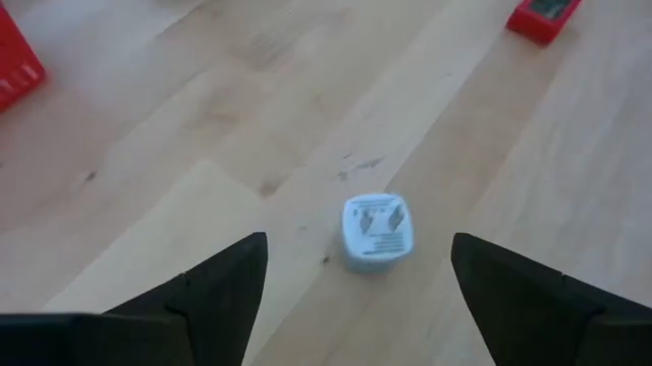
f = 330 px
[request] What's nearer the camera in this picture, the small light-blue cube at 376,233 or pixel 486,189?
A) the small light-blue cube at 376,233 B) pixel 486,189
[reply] A)
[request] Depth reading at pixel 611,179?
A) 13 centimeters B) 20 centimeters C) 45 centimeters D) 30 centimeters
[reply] B)
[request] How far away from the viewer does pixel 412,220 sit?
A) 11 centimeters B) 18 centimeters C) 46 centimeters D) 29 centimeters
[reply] B)
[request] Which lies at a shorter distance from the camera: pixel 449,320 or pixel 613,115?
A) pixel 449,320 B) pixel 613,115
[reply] A)
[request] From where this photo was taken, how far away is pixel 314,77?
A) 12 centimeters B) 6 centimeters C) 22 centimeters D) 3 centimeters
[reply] C)
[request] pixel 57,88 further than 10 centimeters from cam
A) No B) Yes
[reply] B)
